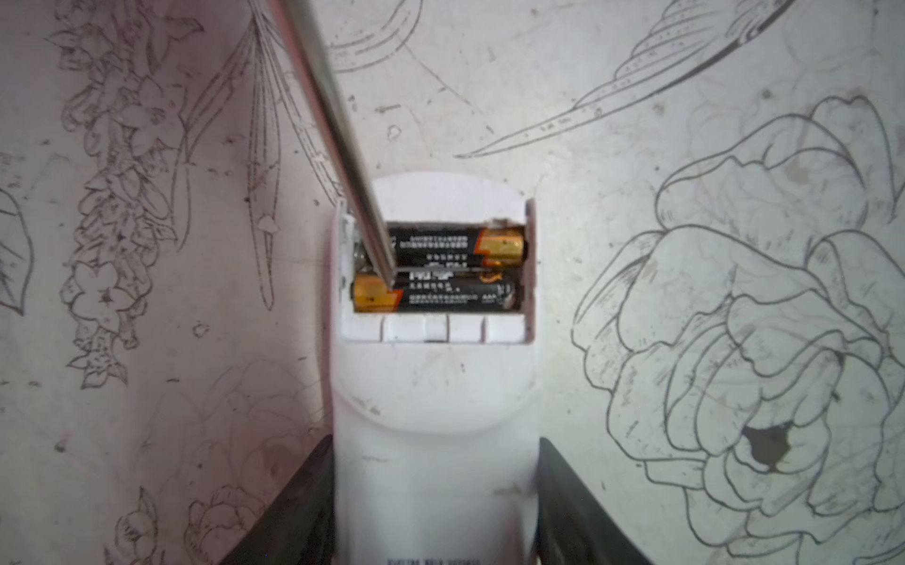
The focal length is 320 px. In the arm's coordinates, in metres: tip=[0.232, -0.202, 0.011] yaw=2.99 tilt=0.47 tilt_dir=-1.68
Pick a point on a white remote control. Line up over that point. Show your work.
White remote control: pixel (434, 391)
Where the gripper would land: (432, 459)
Gap right in the image: about 0.000 m
Gap up in the image: about 0.024 m
Image right, in the arm's axes = (cos(yaw), sin(yaw)) = (cos(2.99), sin(2.99)) = (-0.989, 0.151)
Image up, in the arm's axes = (-sin(yaw), cos(yaw)) = (-0.151, -0.989)
Move = gap right * image right + gap up * image up = 0.000 * (-0.989, 0.151) + 0.024 * (-0.151, -0.989) = (-0.004, -0.024) m
New position = tip + move = (0.232, -0.202) + (-0.004, -0.024) = (0.228, -0.226) m
Distance to move = sqrt((-0.004)^2 + (-0.024)^2) = 0.024 m
Lined up already (within 0.02 m)? 0.024 >= 0.02, so no
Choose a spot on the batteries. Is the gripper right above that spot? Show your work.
Batteries: pixel (455, 245)
Where the gripper would land: (432, 459)
Gap right in the image: about 0.006 m
Gap up in the image: about 0.059 m
Image right, in the arm's axes = (cos(yaw), sin(yaw)) = (cos(2.99), sin(2.99)) = (-0.989, 0.151)
Image up, in the arm's axes = (-sin(yaw), cos(yaw)) = (-0.151, -0.989)
Move = gap right * image right + gap up * image up = 0.006 * (-0.989, 0.151) + 0.059 * (-0.151, -0.989) = (-0.015, -0.057) m
New position = tip + move = (0.232, -0.202) + (-0.015, -0.057) = (0.217, -0.259) m
Distance to move = sqrt((-0.015)^2 + (-0.057)^2) = 0.059 m
Lined up (within 0.02 m)? 0.059 >= 0.02, so no
